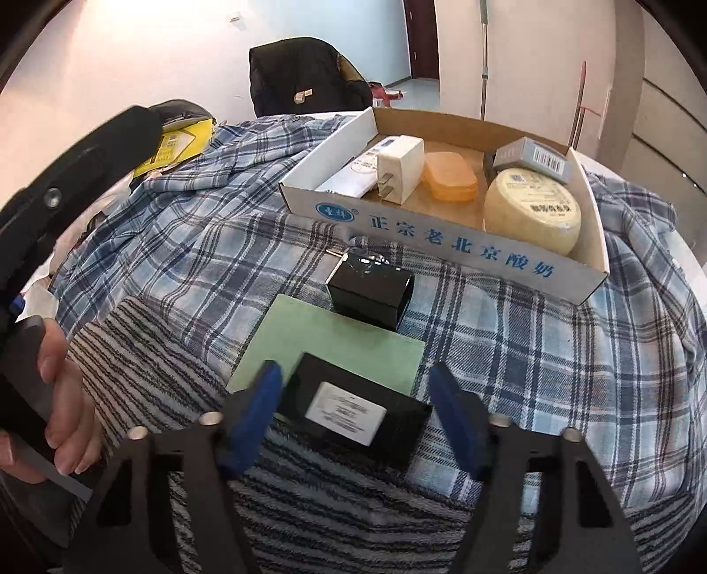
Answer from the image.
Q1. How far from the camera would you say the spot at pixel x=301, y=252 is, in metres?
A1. It's about 0.204 m away.

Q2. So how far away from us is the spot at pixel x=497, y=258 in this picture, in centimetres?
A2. The depth is 15.0 cm.

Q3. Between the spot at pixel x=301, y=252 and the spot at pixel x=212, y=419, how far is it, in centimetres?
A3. It comes to 15.3 cm.

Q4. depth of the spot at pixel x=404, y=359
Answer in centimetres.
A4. Estimated at 14.1 cm.

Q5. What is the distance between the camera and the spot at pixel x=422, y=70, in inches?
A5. Approximately 114.3 in.

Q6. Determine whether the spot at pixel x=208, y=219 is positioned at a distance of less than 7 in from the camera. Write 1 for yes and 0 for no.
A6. 0

